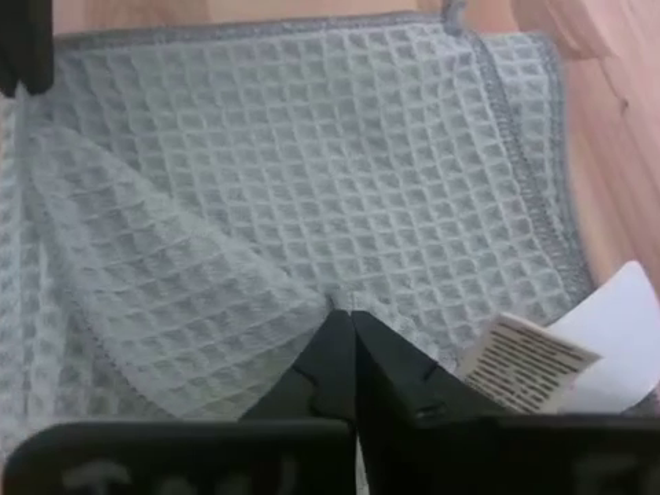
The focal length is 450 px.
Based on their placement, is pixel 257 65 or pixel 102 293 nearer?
pixel 102 293

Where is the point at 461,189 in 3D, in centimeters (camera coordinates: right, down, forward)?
(4.5, -2.0, 15.8)

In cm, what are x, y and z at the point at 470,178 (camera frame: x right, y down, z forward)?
(4.9, -2.4, 16.0)

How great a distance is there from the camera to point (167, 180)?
0.455 feet

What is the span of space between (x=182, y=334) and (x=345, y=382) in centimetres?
7.3

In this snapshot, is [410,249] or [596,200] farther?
[596,200]

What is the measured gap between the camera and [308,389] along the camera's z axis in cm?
6.6

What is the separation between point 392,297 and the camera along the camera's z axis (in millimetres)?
142

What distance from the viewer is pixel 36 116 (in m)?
0.13

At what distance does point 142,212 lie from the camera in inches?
5.17

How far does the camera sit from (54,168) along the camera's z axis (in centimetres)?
13.0

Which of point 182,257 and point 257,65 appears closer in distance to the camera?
point 182,257

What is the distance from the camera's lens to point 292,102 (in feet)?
0.50

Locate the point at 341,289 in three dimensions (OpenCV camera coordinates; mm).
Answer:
(3, 13, 140)

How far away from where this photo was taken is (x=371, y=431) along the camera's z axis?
81 mm

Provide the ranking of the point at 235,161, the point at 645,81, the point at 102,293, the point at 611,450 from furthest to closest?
the point at 645,81
the point at 235,161
the point at 102,293
the point at 611,450

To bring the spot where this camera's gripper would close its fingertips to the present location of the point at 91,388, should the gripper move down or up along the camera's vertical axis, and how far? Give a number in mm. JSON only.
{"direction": "down", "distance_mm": 19}

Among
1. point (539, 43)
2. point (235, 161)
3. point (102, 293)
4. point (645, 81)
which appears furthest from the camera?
point (645, 81)

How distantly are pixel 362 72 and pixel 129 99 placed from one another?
0.257 feet

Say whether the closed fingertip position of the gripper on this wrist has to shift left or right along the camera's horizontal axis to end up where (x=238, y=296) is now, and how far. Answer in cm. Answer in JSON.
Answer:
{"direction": "left", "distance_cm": 3.1}

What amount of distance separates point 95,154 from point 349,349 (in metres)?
0.10

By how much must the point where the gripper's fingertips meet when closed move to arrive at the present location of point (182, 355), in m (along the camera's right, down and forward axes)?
(-0.046, 0.011, 0.015)

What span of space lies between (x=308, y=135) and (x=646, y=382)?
5.07 inches

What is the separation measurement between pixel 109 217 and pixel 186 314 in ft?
0.12

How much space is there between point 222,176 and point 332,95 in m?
0.05

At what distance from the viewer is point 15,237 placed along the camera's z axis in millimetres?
123

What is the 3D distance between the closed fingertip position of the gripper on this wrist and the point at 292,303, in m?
0.03
